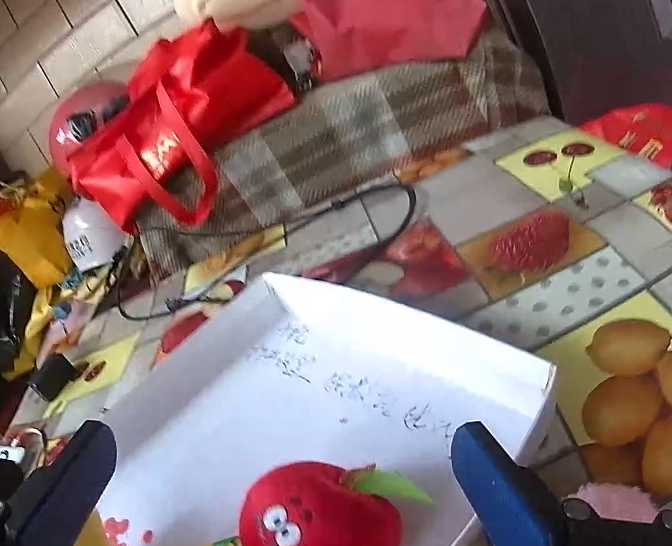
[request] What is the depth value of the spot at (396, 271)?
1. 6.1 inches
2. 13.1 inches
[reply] 2. 13.1 inches
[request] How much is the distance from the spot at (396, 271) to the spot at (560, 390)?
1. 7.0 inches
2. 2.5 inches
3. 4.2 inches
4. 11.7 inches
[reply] 1. 7.0 inches
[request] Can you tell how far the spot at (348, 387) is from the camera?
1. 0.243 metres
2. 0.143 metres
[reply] 1. 0.243 metres
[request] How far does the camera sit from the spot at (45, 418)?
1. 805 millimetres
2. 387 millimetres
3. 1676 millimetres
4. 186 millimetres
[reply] 2. 387 millimetres
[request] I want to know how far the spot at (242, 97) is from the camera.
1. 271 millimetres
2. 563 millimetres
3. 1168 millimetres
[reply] 2. 563 millimetres
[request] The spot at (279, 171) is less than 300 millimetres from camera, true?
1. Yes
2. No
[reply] 2. No
